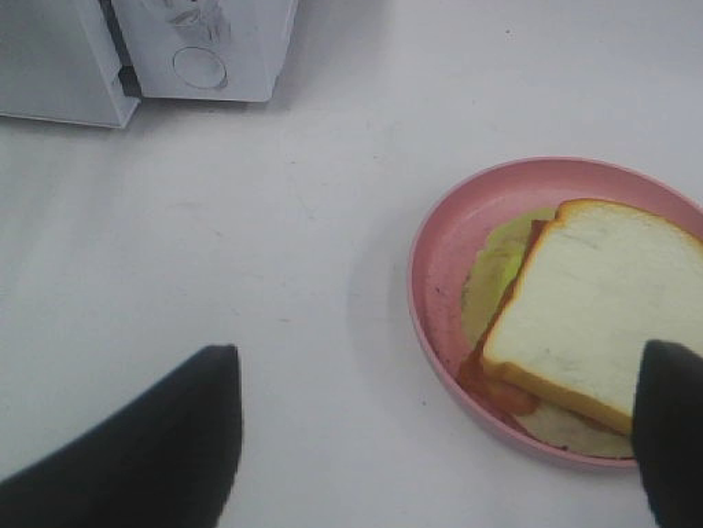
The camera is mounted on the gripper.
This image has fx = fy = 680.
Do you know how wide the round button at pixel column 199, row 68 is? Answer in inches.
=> Roughly 1.4 inches.
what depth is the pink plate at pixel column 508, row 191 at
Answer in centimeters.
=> Roughly 46.1 centimeters.
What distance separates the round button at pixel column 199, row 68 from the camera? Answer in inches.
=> Roughly 19.1 inches.
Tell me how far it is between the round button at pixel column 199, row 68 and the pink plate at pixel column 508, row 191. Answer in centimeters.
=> Roughly 23.4 centimeters.
